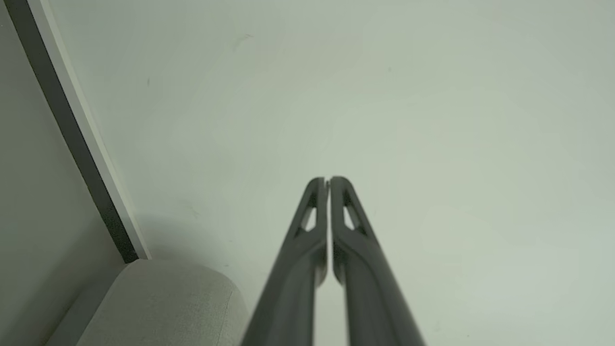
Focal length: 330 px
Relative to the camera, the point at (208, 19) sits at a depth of 51.1 cm.
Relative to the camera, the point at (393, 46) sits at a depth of 52.3 cm.
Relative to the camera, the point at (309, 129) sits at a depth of 61.9 cm.
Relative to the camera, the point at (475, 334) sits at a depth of 101.1 cm.
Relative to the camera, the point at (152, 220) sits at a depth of 77.8 cm.
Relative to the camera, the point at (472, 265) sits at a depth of 82.5 cm.
